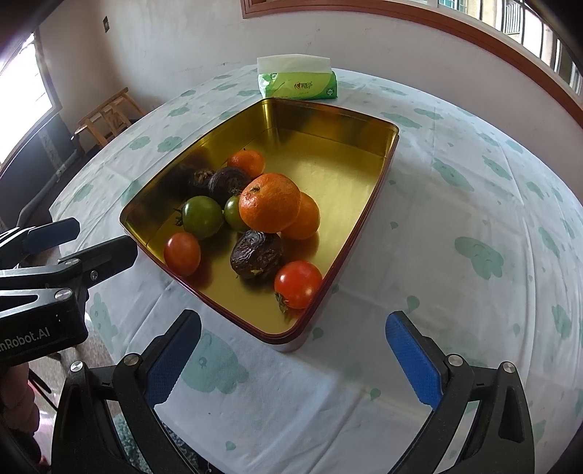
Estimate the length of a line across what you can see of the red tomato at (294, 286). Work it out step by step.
Physical size ≈ 3.5 cm
Edges: (281, 310), (308, 262)
Size in the image = √((308 - 281)² + (310 - 262)²) = 55 px
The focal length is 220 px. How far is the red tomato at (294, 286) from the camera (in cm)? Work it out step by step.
Distance from the camera = focal length × physical size / size in the image = 220 × 3.5 / 55 = 14.0 cm
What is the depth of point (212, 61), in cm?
85.9
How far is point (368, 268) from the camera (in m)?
0.167
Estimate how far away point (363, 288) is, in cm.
15.8
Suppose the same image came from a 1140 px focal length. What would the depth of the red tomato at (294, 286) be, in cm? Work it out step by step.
Distance from the camera = focal length × physical size / size in the image = 1140 × 3.5 / 55 = 72.5 cm
